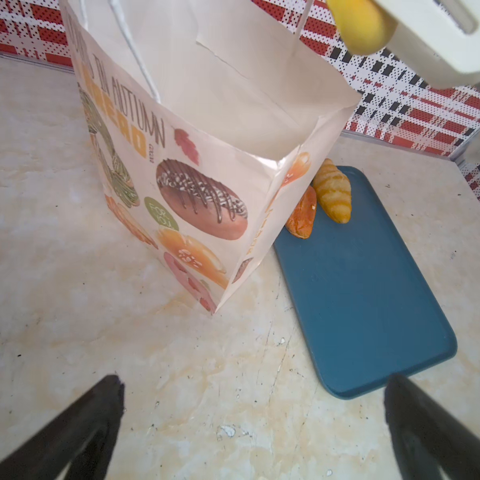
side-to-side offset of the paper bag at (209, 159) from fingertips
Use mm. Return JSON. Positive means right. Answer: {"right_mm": -23}
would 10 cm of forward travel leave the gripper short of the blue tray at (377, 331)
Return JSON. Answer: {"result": true}
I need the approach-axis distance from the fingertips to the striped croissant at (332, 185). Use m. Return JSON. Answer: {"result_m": 0.410}
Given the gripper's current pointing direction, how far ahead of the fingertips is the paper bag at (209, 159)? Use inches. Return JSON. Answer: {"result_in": 3.7}
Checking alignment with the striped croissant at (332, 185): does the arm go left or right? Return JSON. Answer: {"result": "right"}
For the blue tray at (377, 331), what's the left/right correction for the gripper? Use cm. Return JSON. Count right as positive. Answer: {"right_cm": 19.2}
